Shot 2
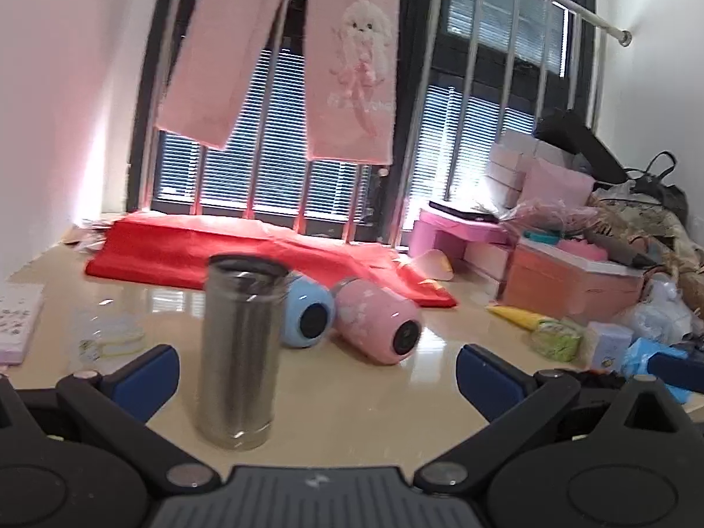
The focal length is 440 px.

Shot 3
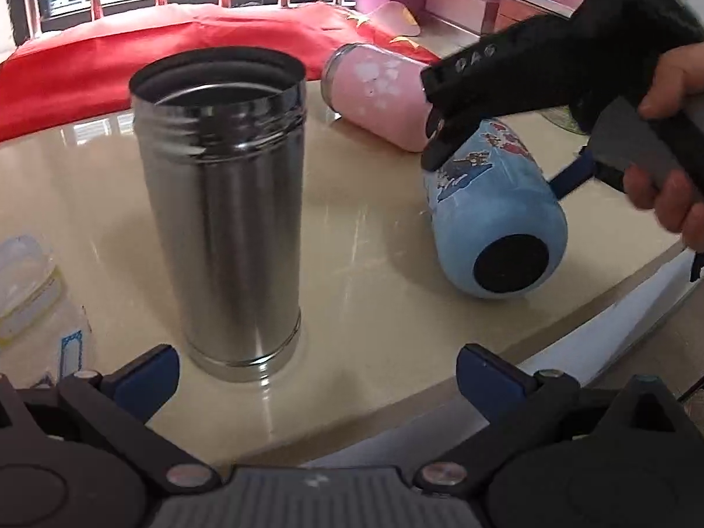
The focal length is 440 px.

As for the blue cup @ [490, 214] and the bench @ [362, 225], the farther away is the bench.
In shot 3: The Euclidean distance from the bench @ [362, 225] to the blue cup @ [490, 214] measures 11.7 centimeters.
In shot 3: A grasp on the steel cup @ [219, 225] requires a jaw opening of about 5.7 centimeters.
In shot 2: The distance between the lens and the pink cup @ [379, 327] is 49.4 centimeters.
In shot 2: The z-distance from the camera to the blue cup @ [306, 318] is 50.7 centimeters.
